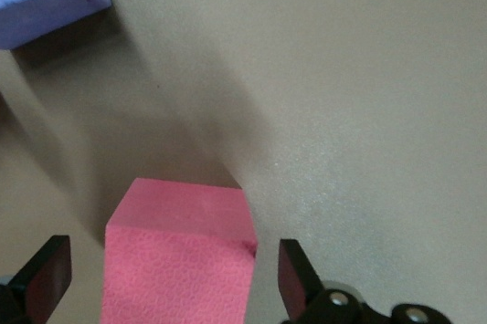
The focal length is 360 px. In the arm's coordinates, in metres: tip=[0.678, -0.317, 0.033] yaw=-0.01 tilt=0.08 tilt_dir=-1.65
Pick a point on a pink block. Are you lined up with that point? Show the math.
Pink block: at (181, 242)
Where the gripper would land: (175, 257)
Gap right in the image ≈ 0.005 m
Gap up in the image ≈ 0.019 m
Image right, in the arm's axes = (cos(yaw), sin(yaw)) = (cos(-0.01), sin(-0.01)) = (1.000, -0.010)
Image up, in the arm's axes = (-sin(yaw), cos(yaw)) = (0.010, 1.000)
Move = gap right × image right + gap up × image up = 0.005 × (1.000, -0.010) + 0.019 × (0.010, 1.000) = (0.005, 0.019) m
Target = tip + move = (0.678, -0.317) + (0.005, 0.019) = (0.683, -0.298) m
Distance to move = √(0.005² + 0.019²) = 0.01965 m
Lined up (within 0.02 m)? 0.01965 < 0.02, so yes
